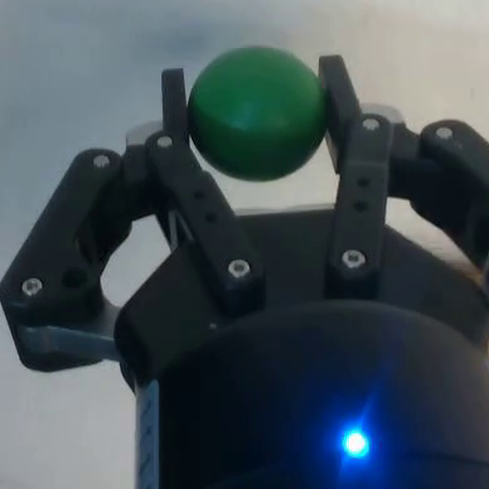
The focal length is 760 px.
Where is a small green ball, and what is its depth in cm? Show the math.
Pixel: (256, 110)
Opposite edges: (257, 47), (257, 180)
Span in pixels = 180 − 47 = 133 px
Actual span ≈ 3.5 cm
Depth = focal length × actual span / span in pixels = 760 × 3.5 / 133 = 20.0 cm
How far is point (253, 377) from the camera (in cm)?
11.1
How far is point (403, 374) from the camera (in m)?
0.11
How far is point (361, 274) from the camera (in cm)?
13.0
